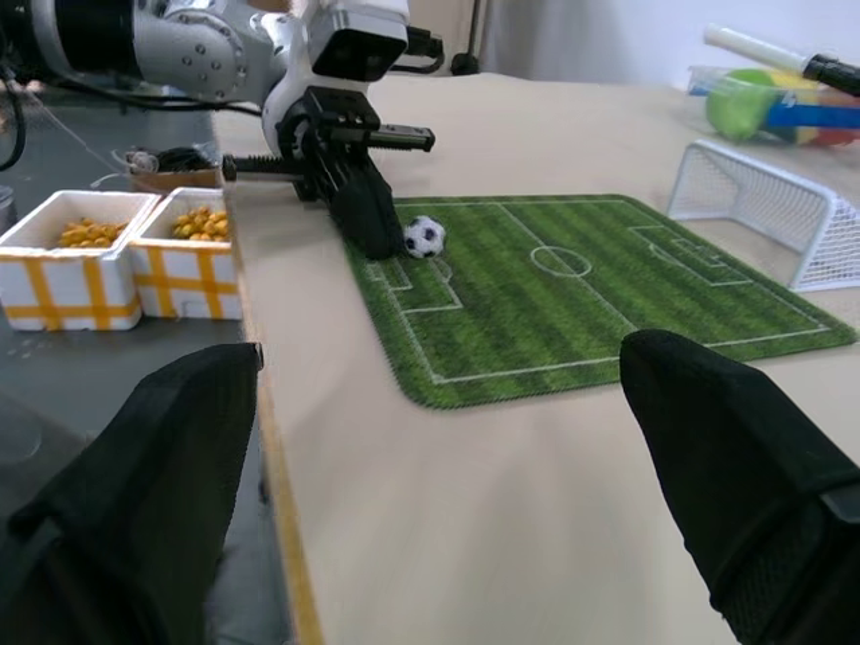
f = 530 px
Input: Hey, how wide's the soccer ball at (425, 234)?
Output: 0.021 m
